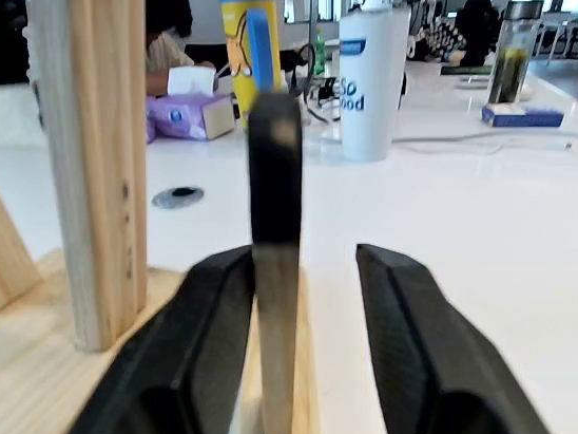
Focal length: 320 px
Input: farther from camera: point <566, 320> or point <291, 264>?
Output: point <566, 320>
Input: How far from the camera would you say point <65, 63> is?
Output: 10.9 cm
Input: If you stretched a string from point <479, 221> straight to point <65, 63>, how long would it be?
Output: 31.5 cm
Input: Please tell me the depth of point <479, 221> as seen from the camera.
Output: 29.4 cm
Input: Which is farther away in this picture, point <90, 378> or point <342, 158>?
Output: point <342, 158>
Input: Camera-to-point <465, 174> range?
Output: 38.8 cm
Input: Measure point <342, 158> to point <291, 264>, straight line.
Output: 41.4 cm
